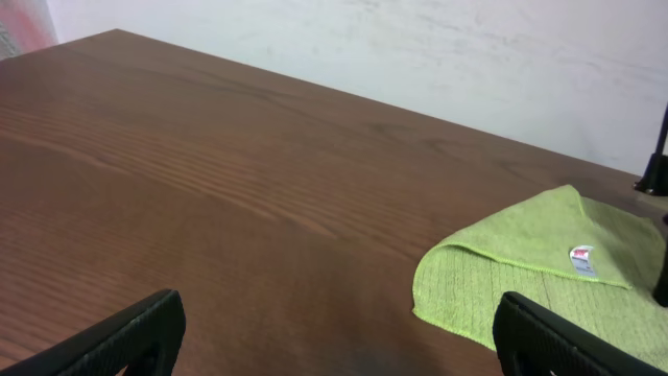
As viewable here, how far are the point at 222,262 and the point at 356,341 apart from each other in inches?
4.91

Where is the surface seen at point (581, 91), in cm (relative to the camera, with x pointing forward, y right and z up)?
(54.4, 39.8, 15.8)

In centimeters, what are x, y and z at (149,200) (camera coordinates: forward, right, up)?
(32.0, -17.7, -1.1)

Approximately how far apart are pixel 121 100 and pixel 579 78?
0.682 meters

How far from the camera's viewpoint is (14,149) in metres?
0.336

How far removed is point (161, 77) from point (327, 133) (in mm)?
275

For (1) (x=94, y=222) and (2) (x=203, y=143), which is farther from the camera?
(2) (x=203, y=143)

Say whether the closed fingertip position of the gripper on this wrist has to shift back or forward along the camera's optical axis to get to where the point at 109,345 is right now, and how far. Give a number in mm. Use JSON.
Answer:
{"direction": "back", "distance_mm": 29}

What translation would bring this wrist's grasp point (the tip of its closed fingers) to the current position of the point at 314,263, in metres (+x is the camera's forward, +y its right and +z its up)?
(0.205, -0.018, -0.032)

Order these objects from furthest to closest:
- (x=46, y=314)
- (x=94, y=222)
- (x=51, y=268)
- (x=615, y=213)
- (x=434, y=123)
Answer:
(x=434, y=123) > (x=615, y=213) > (x=94, y=222) > (x=51, y=268) > (x=46, y=314)

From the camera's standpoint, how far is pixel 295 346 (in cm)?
24.0

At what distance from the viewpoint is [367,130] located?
1.688 ft

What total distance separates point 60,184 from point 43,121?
0.124m

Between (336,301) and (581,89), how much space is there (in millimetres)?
541

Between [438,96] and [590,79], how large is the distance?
23.2 cm

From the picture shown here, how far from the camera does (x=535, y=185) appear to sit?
0.483 m

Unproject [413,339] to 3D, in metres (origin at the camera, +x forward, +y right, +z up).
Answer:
(0.261, 0.060, -0.117)

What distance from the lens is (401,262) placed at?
12.64 inches

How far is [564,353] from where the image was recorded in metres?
0.067

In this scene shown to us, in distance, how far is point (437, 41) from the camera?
55.9cm

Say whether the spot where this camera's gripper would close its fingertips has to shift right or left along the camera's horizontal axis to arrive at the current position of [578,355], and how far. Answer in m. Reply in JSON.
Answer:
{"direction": "right", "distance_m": 0.047}

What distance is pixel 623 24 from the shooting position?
0.486 metres

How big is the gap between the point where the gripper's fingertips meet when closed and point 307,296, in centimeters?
18.7

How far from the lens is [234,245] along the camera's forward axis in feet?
0.976

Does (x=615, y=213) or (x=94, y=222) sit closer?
(x=94, y=222)

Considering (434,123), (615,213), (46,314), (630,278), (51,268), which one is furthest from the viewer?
(434,123)

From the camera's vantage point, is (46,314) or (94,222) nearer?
(46,314)
